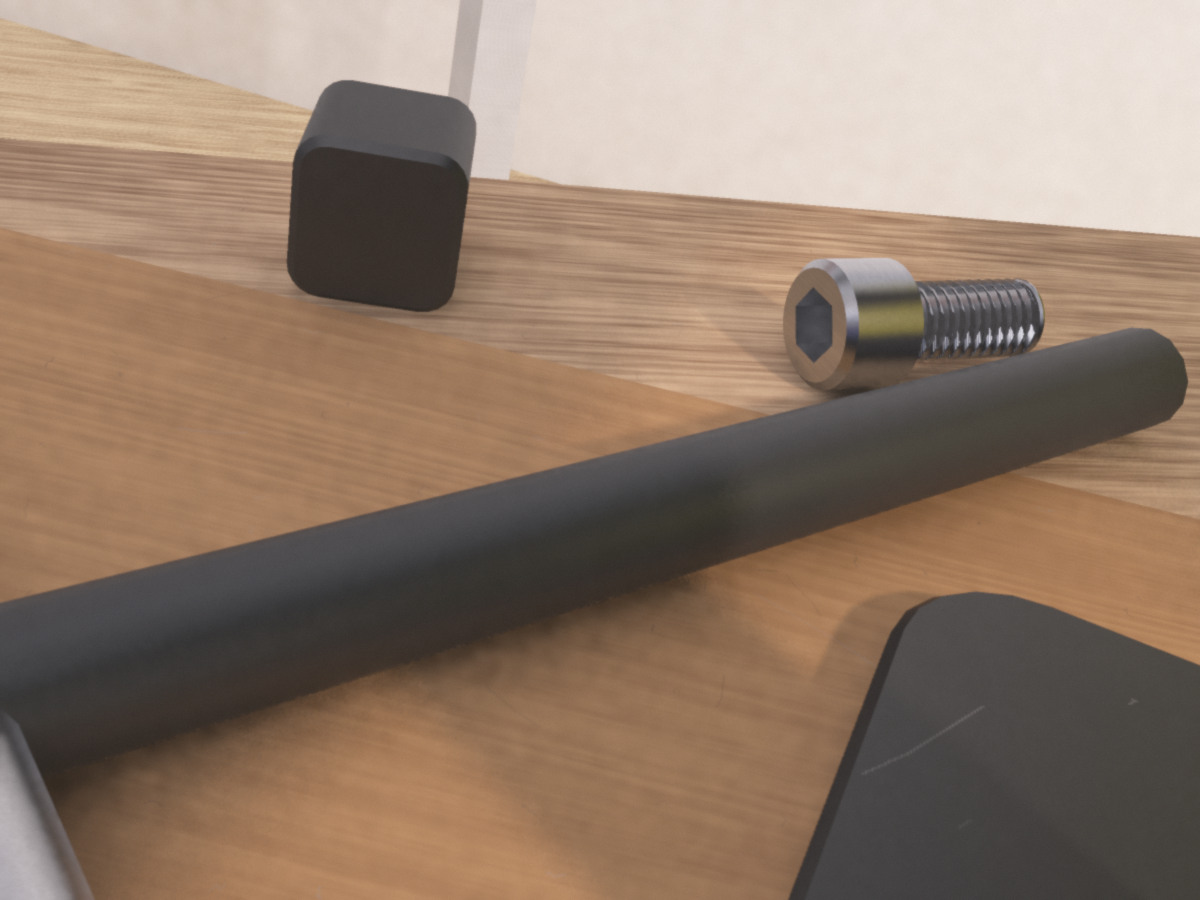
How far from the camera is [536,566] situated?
218mm

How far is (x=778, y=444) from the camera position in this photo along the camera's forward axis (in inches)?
9.89

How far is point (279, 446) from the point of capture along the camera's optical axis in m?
0.27

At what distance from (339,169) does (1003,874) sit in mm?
198

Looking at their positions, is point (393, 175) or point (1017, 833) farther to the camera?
point (393, 175)

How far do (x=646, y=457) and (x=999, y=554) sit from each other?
0.09 metres

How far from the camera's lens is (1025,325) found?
0.33m

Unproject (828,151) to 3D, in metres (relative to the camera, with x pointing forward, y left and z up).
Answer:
(2.426, -0.411, 0.537)

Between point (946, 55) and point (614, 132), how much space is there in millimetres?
613

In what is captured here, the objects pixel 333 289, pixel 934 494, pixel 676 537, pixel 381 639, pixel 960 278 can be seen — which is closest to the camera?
pixel 381 639

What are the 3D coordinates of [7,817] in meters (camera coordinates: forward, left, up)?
(0.154, 0.068, -0.042)

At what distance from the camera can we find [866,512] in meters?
0.27

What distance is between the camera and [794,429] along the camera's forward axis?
256 mm

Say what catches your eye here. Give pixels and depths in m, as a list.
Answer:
- bolt (899, 321): 0.309 m

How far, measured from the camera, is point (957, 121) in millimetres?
2336

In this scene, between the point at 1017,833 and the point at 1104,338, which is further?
the point at 1104,338

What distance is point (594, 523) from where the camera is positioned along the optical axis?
0.23m

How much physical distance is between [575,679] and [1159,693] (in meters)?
0.10
